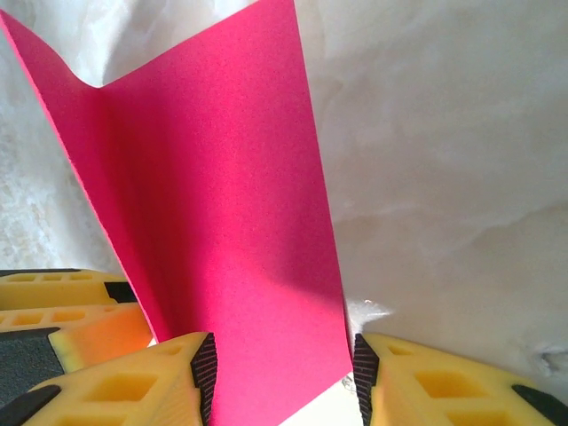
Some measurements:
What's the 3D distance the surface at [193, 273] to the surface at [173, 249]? 1.3 centimetres
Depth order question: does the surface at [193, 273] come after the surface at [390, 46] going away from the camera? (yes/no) yes
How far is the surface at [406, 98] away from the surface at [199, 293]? 10.1 centimetres
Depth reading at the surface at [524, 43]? 5.3 centimetres
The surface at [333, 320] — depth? 9.6 centimetres
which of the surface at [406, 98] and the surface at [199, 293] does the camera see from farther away the surface at [199, 293]
